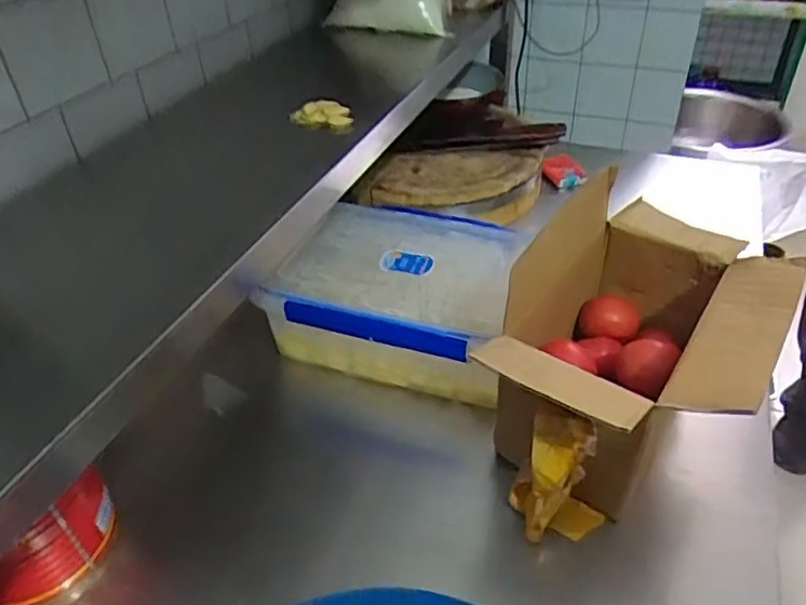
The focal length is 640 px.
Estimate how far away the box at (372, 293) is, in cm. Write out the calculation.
Opposite edges: (253, 290), (498, 334)
Real size ≈ 34.0 cm
Size in pixels = √((498 - 253)² + (334 - 290)²) = 249 px
Distance = focal length · real size / size in pixels = 640 · 34.0 / 249 = 87.4 cm
